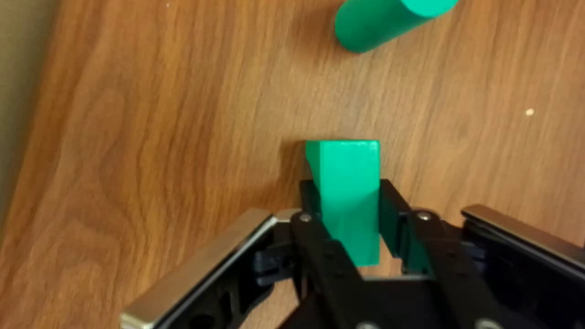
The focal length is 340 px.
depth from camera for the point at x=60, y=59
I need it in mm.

The point at x=60, y=59 sits about 165 mm away.

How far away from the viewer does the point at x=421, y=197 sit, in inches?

8.3 in, roughly.

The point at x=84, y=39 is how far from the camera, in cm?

The depth is 16.7 cm.

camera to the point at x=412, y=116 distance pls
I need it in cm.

That's 20.6 cm.

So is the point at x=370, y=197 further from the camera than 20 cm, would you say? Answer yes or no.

no

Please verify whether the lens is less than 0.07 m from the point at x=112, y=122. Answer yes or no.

no

